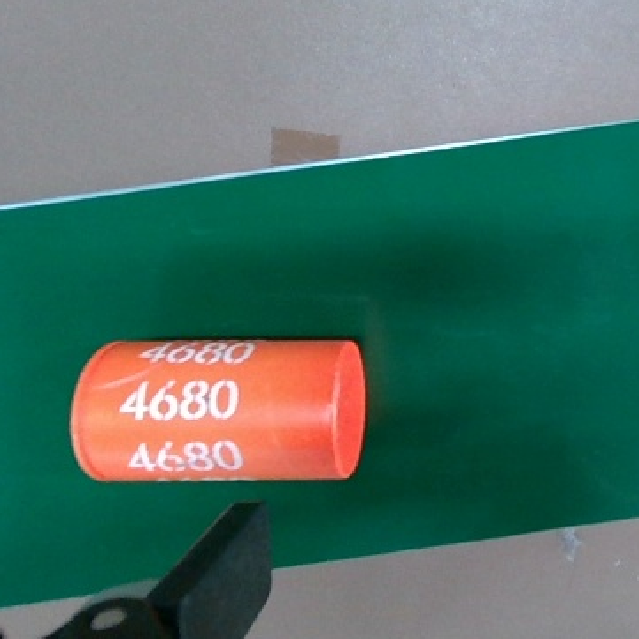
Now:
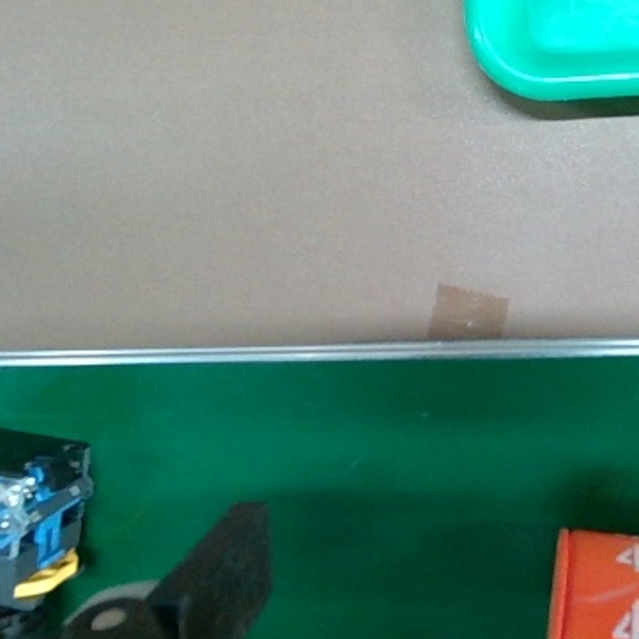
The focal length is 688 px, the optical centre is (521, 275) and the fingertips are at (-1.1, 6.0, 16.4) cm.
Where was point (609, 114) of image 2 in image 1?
out of view
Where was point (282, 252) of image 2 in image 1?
[117, 113]
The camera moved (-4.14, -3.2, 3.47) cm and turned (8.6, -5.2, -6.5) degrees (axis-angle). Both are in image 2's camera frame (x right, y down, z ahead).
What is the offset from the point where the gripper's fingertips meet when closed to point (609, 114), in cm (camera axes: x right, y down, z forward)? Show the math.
Match in image 1: out of view, so can't triangulate
Depth by eye ~ 26.7 cm
Right of the camera = (x - centre x) * depth / focal length = (609 - 521) * 26.7 / 688 = 3.4 cm
Down from the camera = (y - centre y) * depth / focal length = (114 - 275) * 26.7 / 688 = -6.2 cm
Offset = (right, down, depth) - fingertips = (3.4, -6.2, 26.7) - (-1.1, 6.0, 16.4) = (4.5, -12.2, 10.3) cm
Between the fingers? no
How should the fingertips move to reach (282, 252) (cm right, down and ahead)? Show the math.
Match in image 1: (117, 113)
Lens distortion: small
Corrected for the turn = (117, 113) rotated by (-8.6, 5.2, 6.5) degrees = (220, 186)
Shift in y = 186 - 252 = -66 px
Pixels from centre = 186 - 275 = -89 px
Depth = (focal length * move down - pixels from centre * move ahead) / shift = (688 * (-3.2) - (-89) * 3.47) / (-66) = (-2201.6 - (-308.83)) / (-66) = -1892.77 / (-66) = 28.7 cm
Right of the camera = (x - centre x) * depth / focal length = (282 - 521) * 28.7 / 688 = -10.0 cm
Down from the camera = (y - centre y) * depth / focal length = (252 - 275) * 28.7 / 688 = -1.0 cm
Offset = (right, down, depth) - fingertips = (-10.0, -1.0, 28.7) - (-1.1, 6.0, 16.4) = (-8.9, -7.0, 12.3) cm
Between the fingers? no
